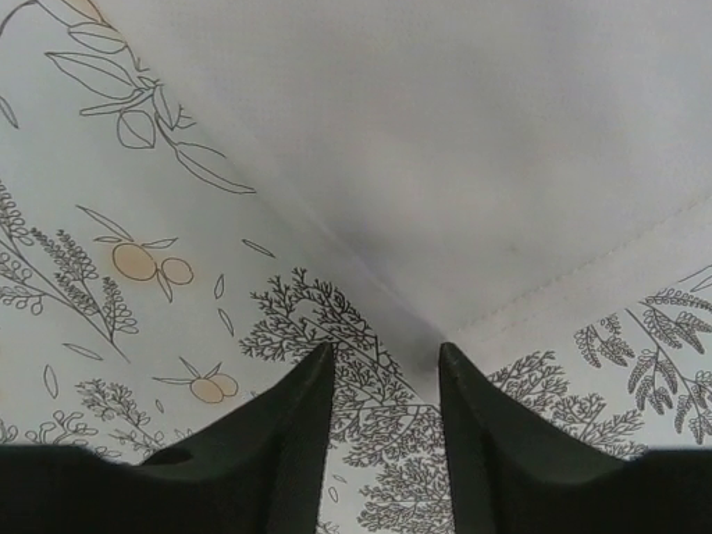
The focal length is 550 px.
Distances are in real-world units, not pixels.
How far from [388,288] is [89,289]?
80 millimetres

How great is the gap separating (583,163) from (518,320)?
0.047 metres

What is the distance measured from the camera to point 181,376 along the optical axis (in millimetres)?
166

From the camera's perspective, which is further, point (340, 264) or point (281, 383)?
point (340, 264)

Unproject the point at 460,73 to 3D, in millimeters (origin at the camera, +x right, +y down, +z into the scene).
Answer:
(22, -40, 113)

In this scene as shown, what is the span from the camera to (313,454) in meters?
0.114

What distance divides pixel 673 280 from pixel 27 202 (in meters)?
0.163

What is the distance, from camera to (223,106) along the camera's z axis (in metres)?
0.120

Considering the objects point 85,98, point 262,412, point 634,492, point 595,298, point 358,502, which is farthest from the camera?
point 358,502

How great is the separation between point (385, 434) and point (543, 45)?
123mm

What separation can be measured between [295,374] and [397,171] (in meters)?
0.051

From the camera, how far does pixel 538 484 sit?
1.98 inches

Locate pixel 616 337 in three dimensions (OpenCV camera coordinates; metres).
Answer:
(0.073, 0.020, 0.148)

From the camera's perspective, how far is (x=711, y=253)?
13.2cm

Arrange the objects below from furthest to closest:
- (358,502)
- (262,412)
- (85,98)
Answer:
(358,502) → (85,98) → (262,412)

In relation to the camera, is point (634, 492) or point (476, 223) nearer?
point (634, 492)

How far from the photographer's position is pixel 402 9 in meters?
0.107

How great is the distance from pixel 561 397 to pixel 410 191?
0.083 meters

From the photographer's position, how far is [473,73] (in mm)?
113

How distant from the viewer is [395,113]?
0.389 feet

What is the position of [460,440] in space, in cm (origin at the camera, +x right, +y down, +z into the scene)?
(2.0, 3.4, 10.4)

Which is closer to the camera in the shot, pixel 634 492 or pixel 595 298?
pixel 634 492

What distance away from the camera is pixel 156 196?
0.437 feet
